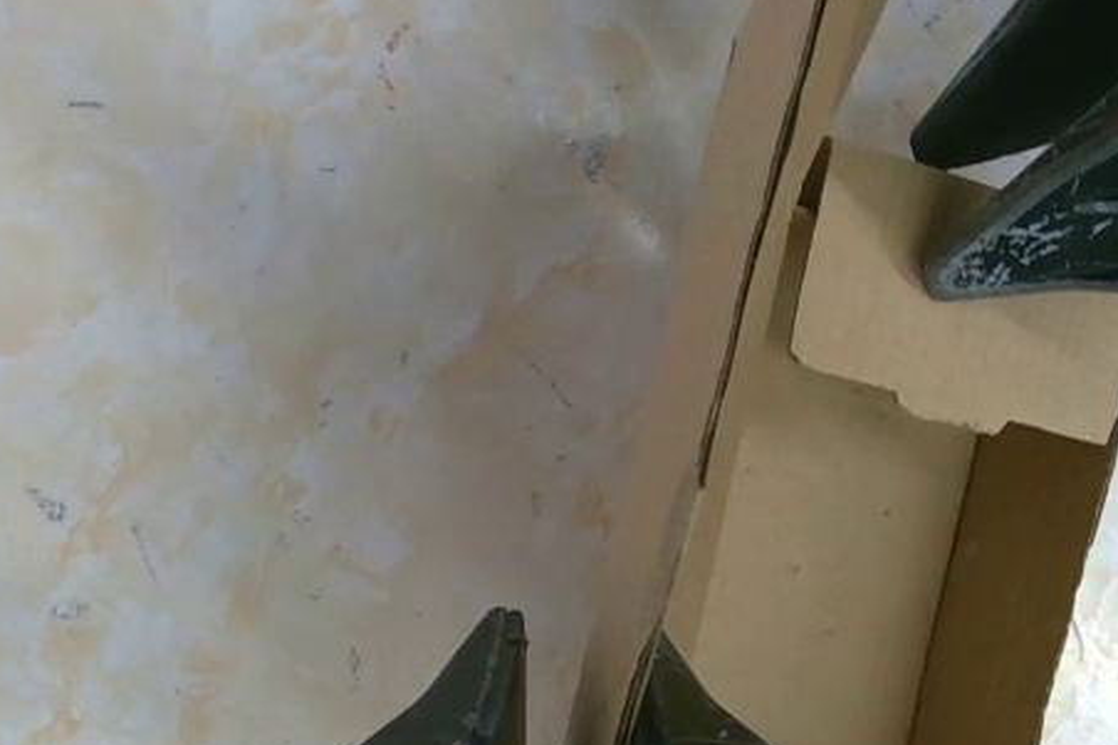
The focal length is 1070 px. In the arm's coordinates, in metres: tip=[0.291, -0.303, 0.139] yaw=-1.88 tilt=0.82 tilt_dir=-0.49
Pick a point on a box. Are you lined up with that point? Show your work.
Box: pixel (876, 446)
Going straight down, the gripper lands at: (476, 545)
Error right in the image ≈ 0.109 m
Error up in the image ≈ 0.026 m
Image right, in the arm's axes = (cos(yaw), sin(yaw)) = (cos(-1.88), sin(-1.88)) = (-0.304, -0.953)
Image up, in the arm's axes = (-sin(yaw), cos(yaw)) = (0.953, -0.304)
Move = error right × image right + error up × image up = 0.109 × (-0.304, -0.953) + 0.026 × (0.953, -0.304) = (-0.008, -0.112) m
Target = tip + move = (0.291, -0.303) + (-0.008, -0.112) = (0.283, -0.415) m
Distance to move = √((-0.008)² + (-0.112)²) = 0.112 m
Lined up (within 0.02 m)? 0.112 ≥ 0.02, so no
